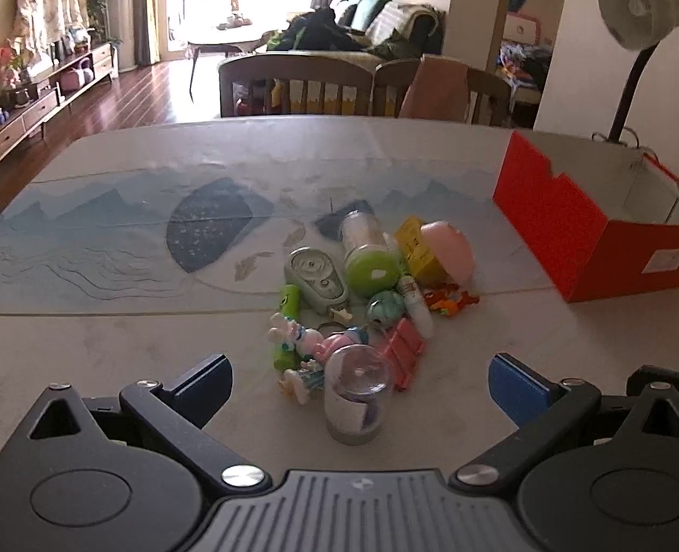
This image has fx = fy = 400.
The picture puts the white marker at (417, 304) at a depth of 33.5 cm.
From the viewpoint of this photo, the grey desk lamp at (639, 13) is 39.8 cm away.
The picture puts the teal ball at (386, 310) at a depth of 33.0 cm.
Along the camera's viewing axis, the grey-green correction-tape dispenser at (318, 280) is 36.1 cm out.
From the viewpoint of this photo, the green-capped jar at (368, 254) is 34.6 cm away.
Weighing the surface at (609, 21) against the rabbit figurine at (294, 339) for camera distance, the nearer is the rabbit figurine at (294, 339).
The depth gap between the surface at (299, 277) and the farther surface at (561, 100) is 71.1 cm.
